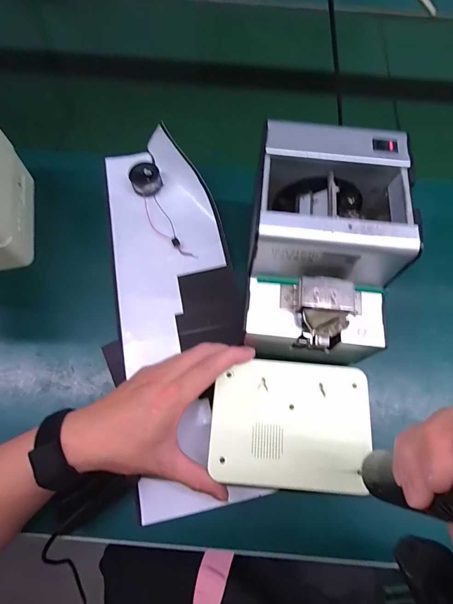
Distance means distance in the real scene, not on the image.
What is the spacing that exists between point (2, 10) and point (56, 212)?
0.508 m

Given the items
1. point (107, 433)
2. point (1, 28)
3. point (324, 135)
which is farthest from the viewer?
point (1, 28)

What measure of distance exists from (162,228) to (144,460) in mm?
260

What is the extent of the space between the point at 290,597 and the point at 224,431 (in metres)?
0.232

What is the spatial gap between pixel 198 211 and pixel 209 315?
0.138 m

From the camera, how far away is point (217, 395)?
11.54 inches

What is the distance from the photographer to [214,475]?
0.891ft

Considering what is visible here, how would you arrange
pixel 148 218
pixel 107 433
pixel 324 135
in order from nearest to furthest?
1. pixel 107 433
2. pixel 324 135
3. pixel 148 218

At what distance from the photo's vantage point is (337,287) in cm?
27.9

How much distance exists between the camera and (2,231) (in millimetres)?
344

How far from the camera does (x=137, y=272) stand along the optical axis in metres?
0.389

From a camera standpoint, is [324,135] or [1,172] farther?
[1,172]

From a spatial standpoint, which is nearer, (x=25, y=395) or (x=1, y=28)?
(x=25, y=395)

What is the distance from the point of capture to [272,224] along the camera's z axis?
25.3cm

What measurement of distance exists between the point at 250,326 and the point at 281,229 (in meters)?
0.088

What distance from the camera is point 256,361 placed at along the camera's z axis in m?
0.310

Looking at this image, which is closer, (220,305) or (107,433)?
(107,433)

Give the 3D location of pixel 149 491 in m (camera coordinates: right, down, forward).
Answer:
(-0.073, 0.179, 0.312)

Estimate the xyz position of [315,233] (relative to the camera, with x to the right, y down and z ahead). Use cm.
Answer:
(6.7, -5.2, 25.1)

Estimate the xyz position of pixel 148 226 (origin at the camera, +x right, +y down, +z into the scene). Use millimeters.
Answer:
(-97, -94, 409)

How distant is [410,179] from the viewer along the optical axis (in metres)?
0.273

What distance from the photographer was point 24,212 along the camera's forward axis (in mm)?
396

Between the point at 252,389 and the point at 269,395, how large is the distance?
0.63 inches
